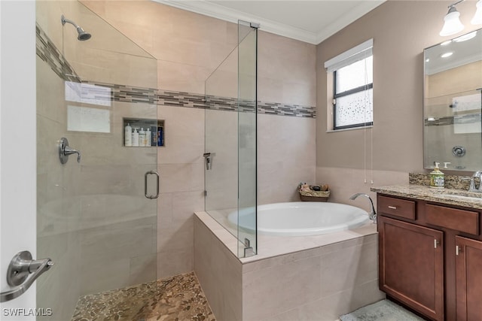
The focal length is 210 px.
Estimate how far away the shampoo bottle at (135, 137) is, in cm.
186.3
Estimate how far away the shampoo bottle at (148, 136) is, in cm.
196.0
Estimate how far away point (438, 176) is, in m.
1.691
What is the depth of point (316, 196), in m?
2.713
